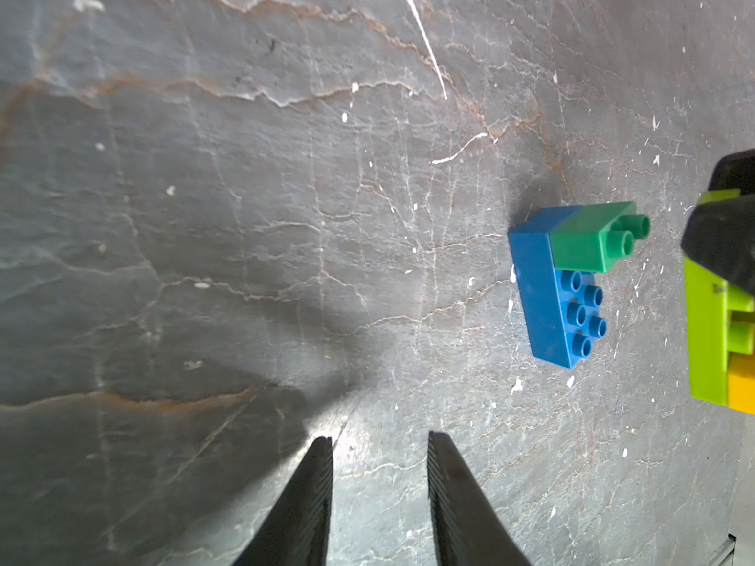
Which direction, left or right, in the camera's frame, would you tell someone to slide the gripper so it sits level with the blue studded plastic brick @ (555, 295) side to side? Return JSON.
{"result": "right"}

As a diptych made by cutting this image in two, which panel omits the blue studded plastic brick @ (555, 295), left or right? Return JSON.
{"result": "left"}

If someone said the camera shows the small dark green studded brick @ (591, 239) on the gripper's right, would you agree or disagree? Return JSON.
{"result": "agree"}

